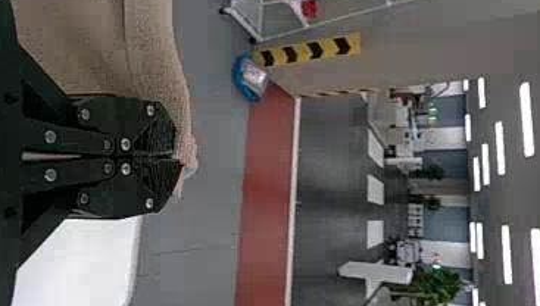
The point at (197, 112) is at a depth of 187.0 cm.
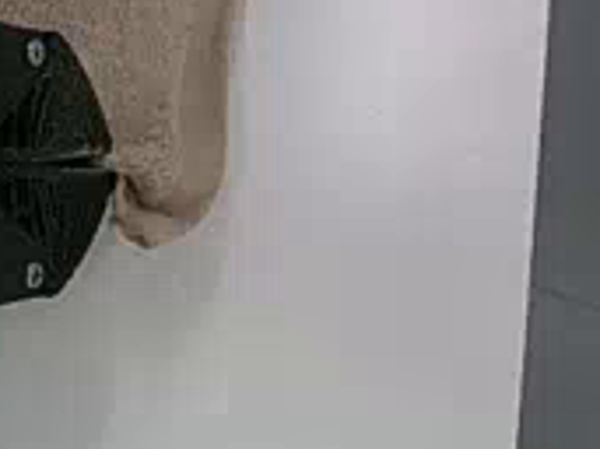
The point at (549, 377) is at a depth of 145.4 cm.
